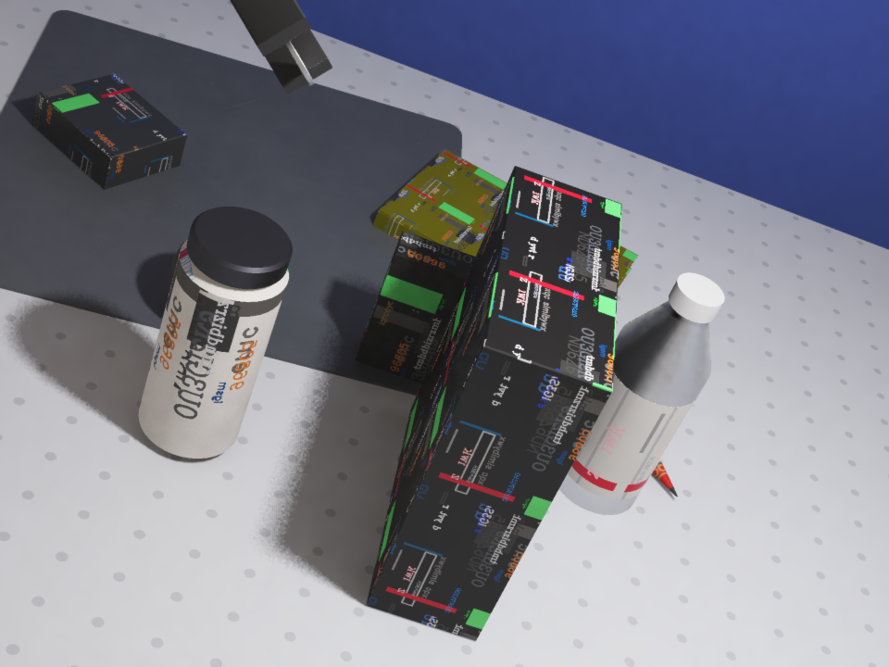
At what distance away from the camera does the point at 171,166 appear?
1.026 metres

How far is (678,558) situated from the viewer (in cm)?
89.4

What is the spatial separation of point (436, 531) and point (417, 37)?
0.746m

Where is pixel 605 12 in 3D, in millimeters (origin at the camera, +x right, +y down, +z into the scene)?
(152, -304, 1327)

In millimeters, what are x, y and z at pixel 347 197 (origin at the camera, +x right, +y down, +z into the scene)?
(-74, -104, 1072)

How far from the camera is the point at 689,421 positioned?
1004mm

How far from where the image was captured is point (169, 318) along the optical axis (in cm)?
77.1

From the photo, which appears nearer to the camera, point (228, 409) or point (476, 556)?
point (476, 556)

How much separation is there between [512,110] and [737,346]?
1.040 feet

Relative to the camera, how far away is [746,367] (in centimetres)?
107.8

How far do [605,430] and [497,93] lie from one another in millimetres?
611

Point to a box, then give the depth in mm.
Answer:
(108, 130), 989 mm

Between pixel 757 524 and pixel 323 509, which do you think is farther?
pixel 757 524

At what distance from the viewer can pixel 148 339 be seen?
889 millimetres

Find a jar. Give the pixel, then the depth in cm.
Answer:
(215, 331), 75.5 cm

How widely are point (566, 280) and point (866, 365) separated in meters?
0.498

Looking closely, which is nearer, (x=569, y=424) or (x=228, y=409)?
(x=569, y=424)

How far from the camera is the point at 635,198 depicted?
1.215 m

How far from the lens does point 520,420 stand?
686 mm
